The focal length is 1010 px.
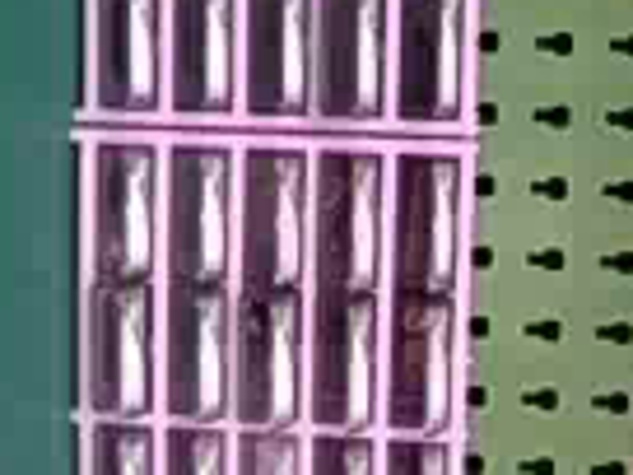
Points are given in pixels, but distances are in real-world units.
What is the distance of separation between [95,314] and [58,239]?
1.92 inches

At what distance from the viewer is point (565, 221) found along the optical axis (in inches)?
27.00

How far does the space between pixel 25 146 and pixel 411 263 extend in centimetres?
21.2

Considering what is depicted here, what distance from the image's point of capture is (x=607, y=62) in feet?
2.175

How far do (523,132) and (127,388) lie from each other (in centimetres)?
30.6

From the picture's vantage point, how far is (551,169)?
2.233 ft

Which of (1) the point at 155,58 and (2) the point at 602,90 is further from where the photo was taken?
(2) the point at 602,90

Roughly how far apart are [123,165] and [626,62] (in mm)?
338

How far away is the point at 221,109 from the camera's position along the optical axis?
0.557 meters

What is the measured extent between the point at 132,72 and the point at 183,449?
0.216m

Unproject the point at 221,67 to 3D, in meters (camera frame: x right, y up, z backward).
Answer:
(-0.051, 0.093, -0.550)

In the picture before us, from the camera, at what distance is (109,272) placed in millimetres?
579

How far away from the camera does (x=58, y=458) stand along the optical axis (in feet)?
1.935

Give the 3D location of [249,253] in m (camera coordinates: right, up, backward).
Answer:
(-0.036, -0.008, -0.568)

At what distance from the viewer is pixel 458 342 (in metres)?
0.559

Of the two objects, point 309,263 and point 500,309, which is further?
point 500,309

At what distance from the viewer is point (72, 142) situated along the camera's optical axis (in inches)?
22.49

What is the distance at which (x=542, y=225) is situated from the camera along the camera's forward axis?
0.689 metres

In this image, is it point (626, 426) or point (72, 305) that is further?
point (626, 426)

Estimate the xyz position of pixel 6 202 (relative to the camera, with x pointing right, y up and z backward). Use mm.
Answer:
(-151, 18, -512)

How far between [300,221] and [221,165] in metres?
0.053
